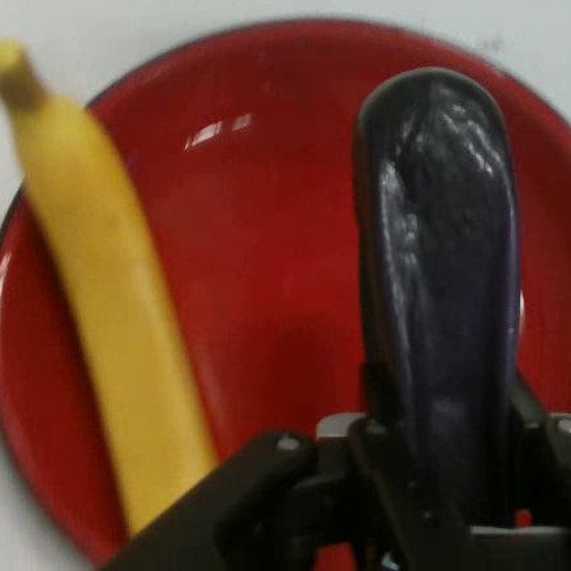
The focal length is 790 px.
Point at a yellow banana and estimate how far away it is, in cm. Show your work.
Location: (78, 187)
Edge pixels: (64, 287), (156, 258)
Size in pixels = sqrt((156 - 64)**2 + (287 - 258)**2) = 96 px
Real size ~ 3.4 cm
Depth = focal length * real size / size in pixels = 790 * 3.4 / 96 = 28.0 cm
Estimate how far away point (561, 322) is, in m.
0.311
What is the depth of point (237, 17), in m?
0.361
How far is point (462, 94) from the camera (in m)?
0.166
